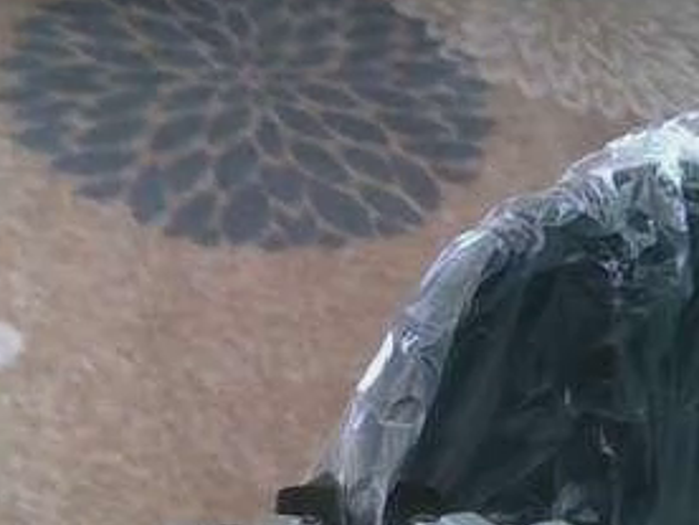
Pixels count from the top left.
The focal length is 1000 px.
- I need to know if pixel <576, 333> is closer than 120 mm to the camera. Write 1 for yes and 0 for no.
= 0
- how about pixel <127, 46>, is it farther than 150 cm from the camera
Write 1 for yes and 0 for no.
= 0
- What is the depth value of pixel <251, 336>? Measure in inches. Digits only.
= 23.2
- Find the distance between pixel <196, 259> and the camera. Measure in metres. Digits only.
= 0.626
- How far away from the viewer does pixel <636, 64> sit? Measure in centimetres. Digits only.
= 88.5
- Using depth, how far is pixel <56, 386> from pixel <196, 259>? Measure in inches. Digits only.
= 5.0
